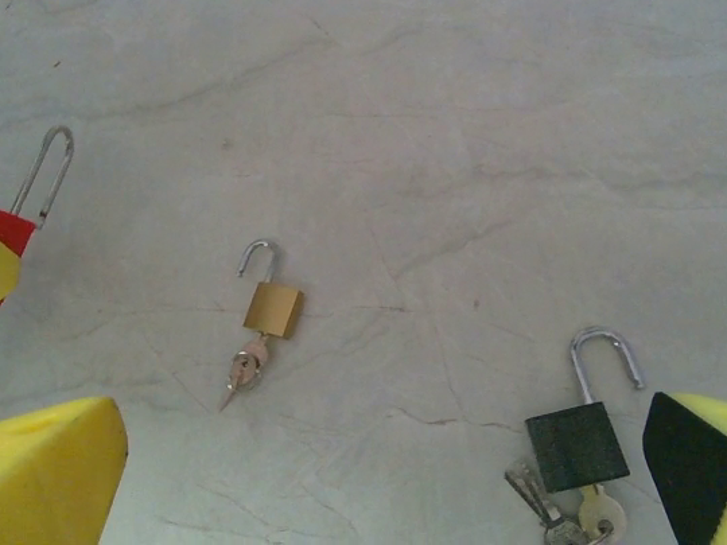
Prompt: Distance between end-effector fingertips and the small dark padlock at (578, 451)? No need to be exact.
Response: 145 mm

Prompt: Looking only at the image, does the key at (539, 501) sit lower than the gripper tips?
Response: yes

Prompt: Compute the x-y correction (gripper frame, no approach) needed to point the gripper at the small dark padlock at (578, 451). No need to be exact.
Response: 76 mm to the right and 97 mm down

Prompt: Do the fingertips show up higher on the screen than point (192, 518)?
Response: yes

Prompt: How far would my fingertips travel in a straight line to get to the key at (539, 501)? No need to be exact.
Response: 152 mm

